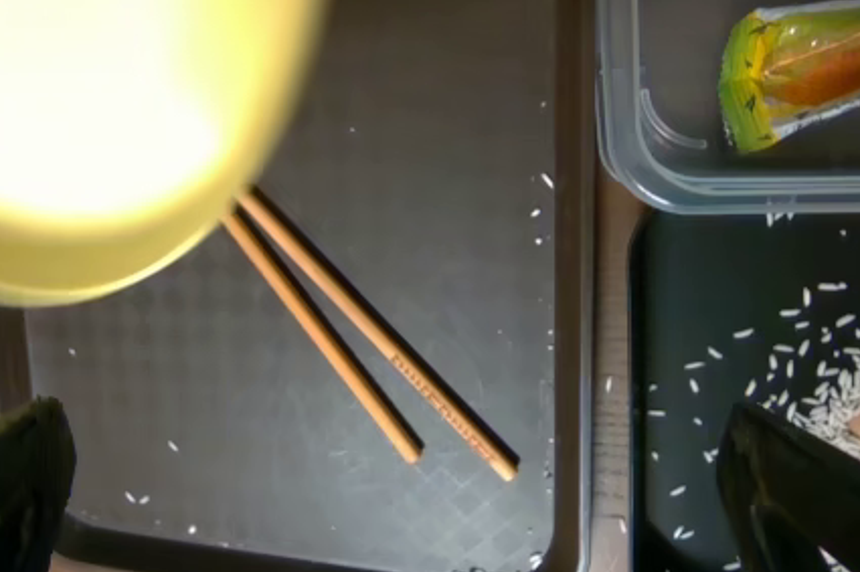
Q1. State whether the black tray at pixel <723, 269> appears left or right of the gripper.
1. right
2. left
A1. 1.

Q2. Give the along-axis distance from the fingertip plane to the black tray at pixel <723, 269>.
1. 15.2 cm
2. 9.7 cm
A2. 1.

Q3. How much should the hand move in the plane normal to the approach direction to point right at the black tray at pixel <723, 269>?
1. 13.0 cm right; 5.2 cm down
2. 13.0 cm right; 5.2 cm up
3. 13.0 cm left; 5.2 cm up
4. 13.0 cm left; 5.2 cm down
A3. 1.

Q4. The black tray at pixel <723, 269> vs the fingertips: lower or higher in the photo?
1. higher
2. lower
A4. 1.

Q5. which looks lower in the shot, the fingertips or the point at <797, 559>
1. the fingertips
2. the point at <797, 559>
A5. 2.

